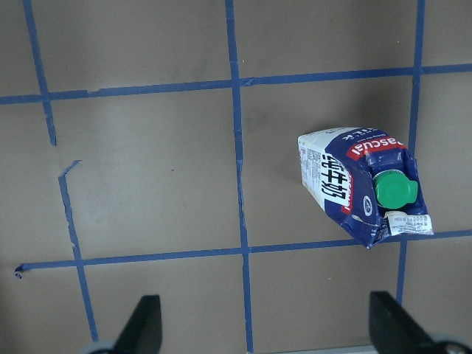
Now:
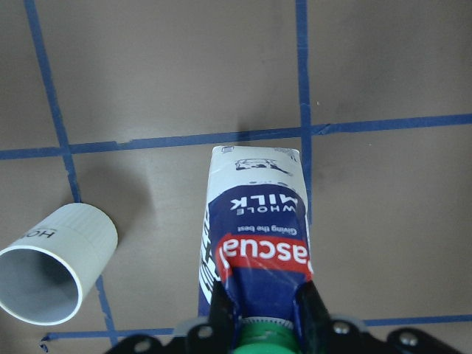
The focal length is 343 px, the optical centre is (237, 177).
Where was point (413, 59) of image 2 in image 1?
[311, 29]
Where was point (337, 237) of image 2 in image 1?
[263, 171]
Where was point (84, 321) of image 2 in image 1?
[54, 251]
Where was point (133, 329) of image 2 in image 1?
[97, 257]
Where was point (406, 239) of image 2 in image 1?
hidden
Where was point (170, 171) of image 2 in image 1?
[130, 115]
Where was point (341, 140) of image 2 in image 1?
[262, 90]
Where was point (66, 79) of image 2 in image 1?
[48, 38]
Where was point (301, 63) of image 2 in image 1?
[229, 30]
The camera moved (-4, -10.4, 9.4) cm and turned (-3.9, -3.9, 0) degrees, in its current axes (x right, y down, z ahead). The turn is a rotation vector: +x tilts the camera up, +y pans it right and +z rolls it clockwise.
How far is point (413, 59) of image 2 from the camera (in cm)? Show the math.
Same point in image 1: (311, 29)
Lens distortion: small
Corrected for the turn = (311, 29) rotated by (3.9, 3.9, 0) degrees = (339, -3)
Shift in x = 339 − 413 = -74 px
Pixels from centre = 339 − 237 = 102 px
Depth = (focal length × move right − pixels from centre × move ahead) ÷ shift = (343 × (-4) − 102 × 9.4) ÷ (-74) = (-1372 − 958.8) ÷ (-74) = -2330.8 ÷ (-74) = 31.5 cm
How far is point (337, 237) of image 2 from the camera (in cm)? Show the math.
Same point in image 1: (263, 171)
Lens distortion: small
Corrected for the turn = (263, 171) rotated by (3.9, 3.9, 0) degrees = (287, 147)
Shift in y = 147 − 237 = -90 px
Pixels from centre = 147 − 177 = -30 px
Depth = (focal length × move down − pixels from centre × move ahead) ÷ shift = (343 × (-10.4) − (-30) × 9.4) ÷ (-90) = (-3567.2 − (-282)) ÷ (-90) = -3285.2 ÷ (-90) = 36.5 cm
